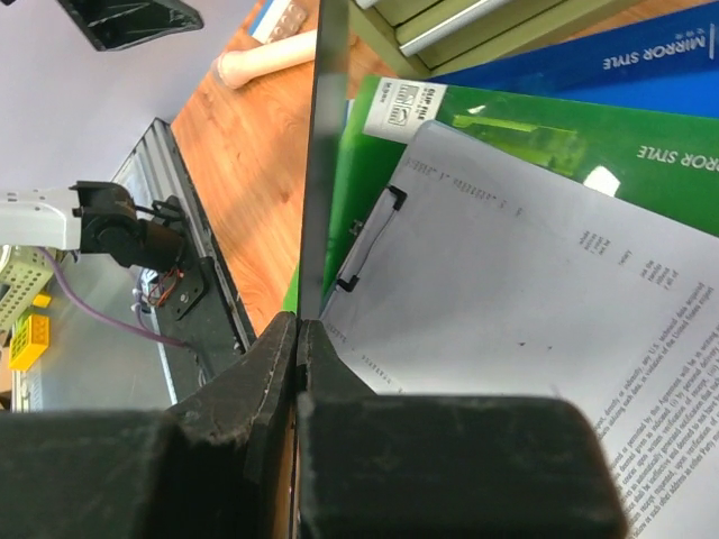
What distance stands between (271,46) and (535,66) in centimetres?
36.2

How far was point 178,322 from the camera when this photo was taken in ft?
2.014

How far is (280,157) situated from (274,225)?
89 millimetres

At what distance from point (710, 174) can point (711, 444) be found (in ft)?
0.470

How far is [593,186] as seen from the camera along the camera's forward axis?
0.316 metres

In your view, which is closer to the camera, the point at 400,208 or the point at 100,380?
the point at 400,208

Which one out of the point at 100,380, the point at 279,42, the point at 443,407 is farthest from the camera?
the point at 100,380

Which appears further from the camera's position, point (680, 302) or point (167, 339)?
point (167, 339)

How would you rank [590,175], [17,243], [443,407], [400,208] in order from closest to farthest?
[443,407], [590,175], [400,208], [17,243]

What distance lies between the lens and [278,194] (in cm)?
56.4

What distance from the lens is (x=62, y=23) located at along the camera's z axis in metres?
0.656

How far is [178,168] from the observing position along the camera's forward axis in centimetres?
73.9

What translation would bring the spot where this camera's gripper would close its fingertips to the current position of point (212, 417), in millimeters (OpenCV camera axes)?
(-3, 5, -78)

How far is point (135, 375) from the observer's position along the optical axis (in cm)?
64.4

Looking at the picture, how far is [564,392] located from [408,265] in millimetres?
141

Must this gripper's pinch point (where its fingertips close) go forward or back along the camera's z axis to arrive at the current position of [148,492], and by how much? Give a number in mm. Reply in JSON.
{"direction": "back", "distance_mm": 115}

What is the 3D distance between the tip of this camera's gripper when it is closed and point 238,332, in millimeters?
417

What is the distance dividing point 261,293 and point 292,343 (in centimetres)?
43.3

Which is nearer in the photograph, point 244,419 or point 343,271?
point 244,419

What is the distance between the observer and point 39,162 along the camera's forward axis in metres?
0.779

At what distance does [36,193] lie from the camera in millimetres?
503

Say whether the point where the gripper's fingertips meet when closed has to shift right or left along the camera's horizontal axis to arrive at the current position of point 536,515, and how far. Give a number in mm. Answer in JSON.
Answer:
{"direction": "right", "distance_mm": 29}

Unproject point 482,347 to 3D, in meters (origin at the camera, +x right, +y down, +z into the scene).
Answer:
(0.083, 0.053, 0.337)

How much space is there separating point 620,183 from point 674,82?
72 mm

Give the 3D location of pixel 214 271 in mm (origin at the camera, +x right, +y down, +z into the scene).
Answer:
(-187, 2, 604)

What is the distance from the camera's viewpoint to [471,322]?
0.344 metres

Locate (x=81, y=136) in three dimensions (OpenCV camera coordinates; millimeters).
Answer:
(-476, -228, 783)
